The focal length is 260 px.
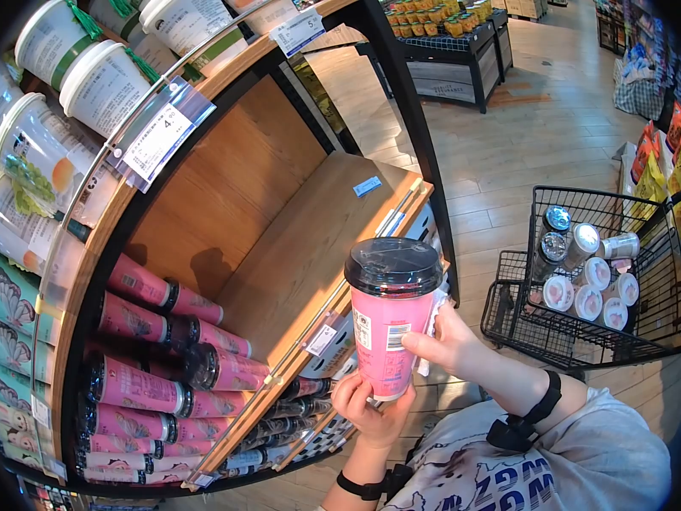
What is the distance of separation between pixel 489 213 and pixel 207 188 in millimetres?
1769

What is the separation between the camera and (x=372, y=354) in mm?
241

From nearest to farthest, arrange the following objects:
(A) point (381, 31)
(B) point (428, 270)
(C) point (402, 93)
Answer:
1. (B) point (428, 270)
2. (A) point (381, 31)
3. (C) point (402, 93)

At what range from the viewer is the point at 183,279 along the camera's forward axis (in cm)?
61.8

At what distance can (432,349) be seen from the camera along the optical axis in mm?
205

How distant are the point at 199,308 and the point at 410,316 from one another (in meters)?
0.555

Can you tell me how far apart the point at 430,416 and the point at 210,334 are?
1.292 m

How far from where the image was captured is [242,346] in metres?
0.542

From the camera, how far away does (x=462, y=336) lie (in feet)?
0.747

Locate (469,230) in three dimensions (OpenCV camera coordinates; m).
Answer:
(0.888, -0.179, 1.655)

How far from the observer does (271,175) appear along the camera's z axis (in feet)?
2.213

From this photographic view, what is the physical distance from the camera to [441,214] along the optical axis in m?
0.680

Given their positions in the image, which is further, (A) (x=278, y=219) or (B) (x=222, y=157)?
(A) (x=278, y=219)

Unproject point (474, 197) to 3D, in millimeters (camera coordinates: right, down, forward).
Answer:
(1009, -437, 1757)

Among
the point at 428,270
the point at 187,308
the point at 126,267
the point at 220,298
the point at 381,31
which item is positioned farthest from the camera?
the point at 220,298

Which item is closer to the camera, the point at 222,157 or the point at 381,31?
the point at 381,31

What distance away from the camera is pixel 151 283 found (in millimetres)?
473

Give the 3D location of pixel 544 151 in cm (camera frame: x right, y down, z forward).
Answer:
(182.2, -94.8, 168.4)

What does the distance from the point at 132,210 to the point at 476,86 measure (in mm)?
2843

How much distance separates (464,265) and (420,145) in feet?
4.227

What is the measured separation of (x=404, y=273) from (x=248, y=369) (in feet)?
1.241

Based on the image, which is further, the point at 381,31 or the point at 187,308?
the point at 187,308

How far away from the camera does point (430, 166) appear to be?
0.515m
